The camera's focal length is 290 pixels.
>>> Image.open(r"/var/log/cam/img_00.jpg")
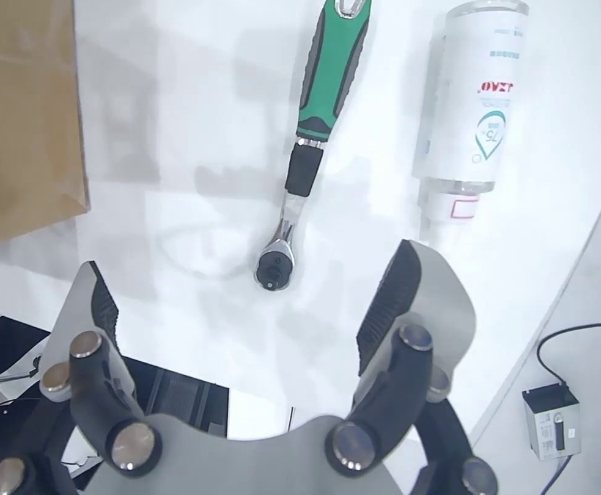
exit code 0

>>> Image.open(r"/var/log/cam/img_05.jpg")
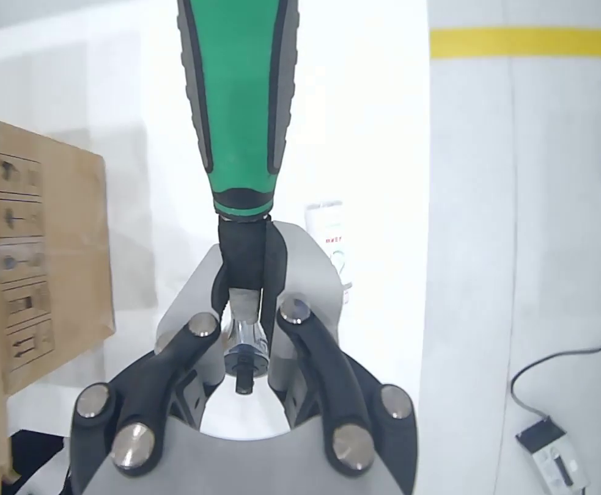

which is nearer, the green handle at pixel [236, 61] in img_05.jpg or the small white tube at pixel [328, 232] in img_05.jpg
It's the green handle.

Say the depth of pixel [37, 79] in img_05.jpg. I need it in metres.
That's 0.326 m.

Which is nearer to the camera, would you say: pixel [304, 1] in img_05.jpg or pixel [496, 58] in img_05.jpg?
Pixel [304, 1] in img_05.jpg, it seems.

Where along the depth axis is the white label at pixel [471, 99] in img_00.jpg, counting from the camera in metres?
The white label at pixel [471, 99] in img_00.jpg sits about 0.164 m away.

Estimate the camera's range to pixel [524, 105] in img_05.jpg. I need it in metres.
Depth: 0.921 m.

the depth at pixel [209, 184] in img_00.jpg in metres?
Looks like 0.233 m.

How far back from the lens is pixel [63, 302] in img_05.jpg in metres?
Roughly 0.273 m from the viewpoint.

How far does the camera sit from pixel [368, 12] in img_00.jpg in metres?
About 0.160 m.

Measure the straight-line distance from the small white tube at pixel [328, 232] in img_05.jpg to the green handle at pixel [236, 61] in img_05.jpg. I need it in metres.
They're about 0.261 m apart.

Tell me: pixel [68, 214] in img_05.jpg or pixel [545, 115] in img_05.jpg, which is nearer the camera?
That would be pixel [68, 214] in img_05.jpg.

